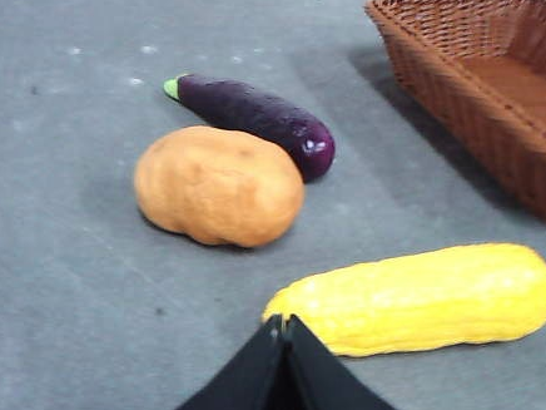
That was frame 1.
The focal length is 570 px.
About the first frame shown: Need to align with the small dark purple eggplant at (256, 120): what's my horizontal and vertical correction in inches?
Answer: 0.7 inches left, 0.0 inches up
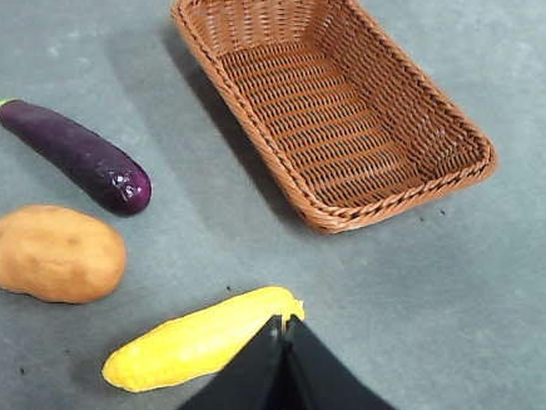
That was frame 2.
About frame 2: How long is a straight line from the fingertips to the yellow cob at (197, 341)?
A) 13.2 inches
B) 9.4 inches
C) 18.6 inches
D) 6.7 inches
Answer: B
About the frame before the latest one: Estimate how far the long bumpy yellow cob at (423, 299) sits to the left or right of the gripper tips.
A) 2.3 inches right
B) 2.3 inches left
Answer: A
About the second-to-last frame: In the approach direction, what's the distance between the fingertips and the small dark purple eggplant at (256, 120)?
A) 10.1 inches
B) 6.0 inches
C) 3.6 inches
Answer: A
